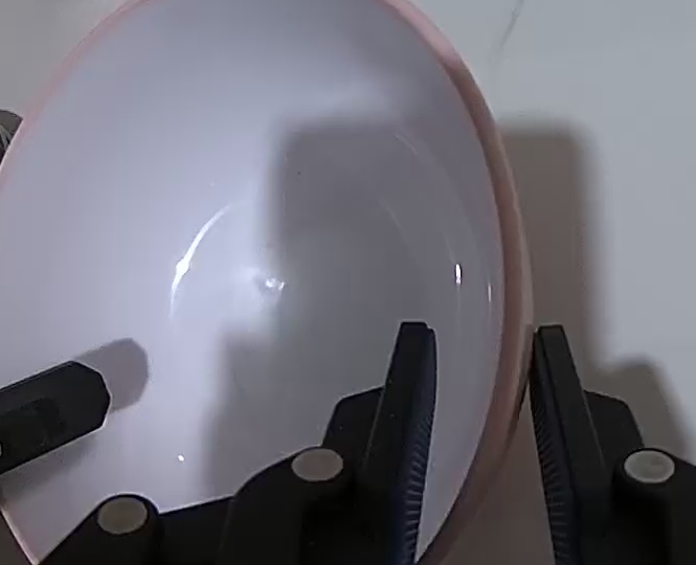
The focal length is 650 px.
The depth of the surface at (410, 135) is 6.0 inches.
The picture puts the surface at (588, 525) at a depth of 2.9 inches.
The distance between the camera and the surface at (66, 211) comes out to 6.8 inches.
